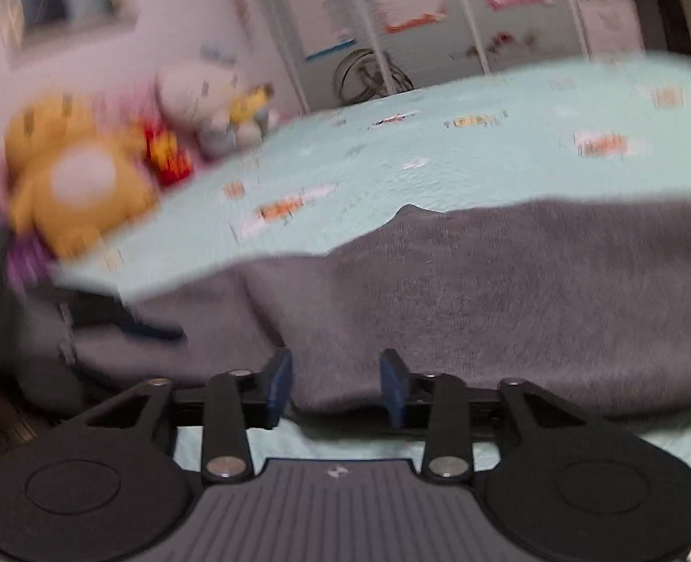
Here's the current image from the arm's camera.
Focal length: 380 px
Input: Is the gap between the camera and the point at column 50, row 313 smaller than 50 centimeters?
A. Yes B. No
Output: A. Yes
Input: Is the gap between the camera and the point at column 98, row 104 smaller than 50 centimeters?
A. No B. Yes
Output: A. No
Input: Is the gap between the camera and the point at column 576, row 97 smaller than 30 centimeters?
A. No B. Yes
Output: A. No
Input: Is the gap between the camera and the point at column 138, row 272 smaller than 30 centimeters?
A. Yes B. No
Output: B. No
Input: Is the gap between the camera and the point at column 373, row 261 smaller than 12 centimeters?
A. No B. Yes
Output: A. No
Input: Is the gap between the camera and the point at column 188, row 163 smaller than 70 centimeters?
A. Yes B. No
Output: B. No
